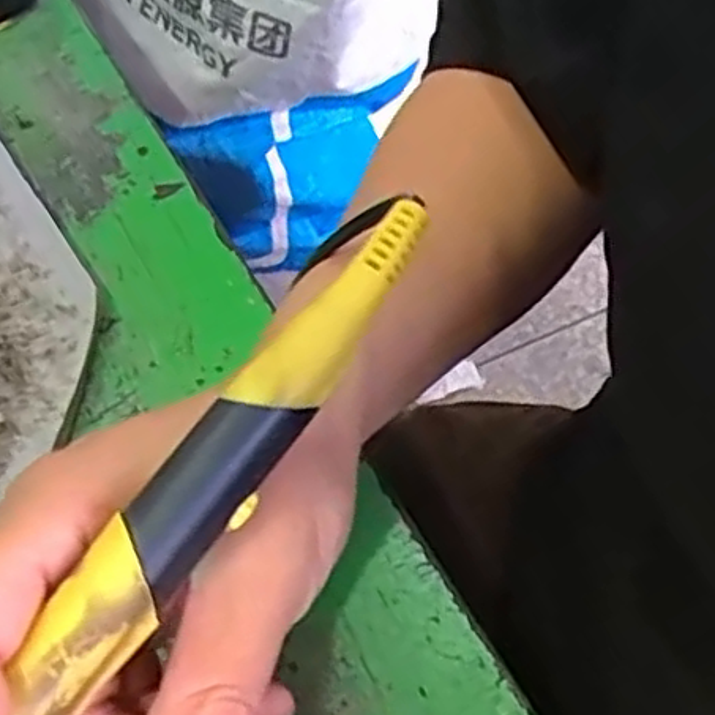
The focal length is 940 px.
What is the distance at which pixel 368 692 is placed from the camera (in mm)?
273

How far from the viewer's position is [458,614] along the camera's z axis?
28.8 centimetres

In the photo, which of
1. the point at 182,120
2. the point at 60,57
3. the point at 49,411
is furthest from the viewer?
the point at 182,120

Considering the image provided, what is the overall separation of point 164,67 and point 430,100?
36.9 cm

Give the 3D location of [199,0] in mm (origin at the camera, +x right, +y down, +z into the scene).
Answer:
(-102, -228, 605)

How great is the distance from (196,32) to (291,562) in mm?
503

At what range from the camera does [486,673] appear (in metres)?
0.277

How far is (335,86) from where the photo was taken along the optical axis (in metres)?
0.672

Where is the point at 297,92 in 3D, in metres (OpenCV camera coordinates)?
(-0.043, -0.186, 0.668)

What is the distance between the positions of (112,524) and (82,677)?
1.19 inches

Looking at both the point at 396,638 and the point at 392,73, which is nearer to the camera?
the point at 396,638

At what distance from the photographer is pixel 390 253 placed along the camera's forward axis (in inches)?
7.94

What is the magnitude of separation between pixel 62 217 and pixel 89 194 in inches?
0.69

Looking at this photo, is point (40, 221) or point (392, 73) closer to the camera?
point (40, 221)

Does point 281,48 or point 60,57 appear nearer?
point 60,57

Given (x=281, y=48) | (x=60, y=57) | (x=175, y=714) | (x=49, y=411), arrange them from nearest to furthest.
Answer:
(x=175, y=714) < (x=49, y=411) < (x=60, y=57) < (x=281, y=48)

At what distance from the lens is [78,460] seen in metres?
0.201

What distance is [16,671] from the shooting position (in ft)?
0.581

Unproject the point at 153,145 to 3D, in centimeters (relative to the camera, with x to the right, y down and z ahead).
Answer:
(-9.2, -9.5, 42.0)

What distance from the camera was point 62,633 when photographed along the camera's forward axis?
178 mm

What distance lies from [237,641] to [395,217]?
95mm

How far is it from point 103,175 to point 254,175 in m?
0.349

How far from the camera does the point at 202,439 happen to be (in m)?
0.191
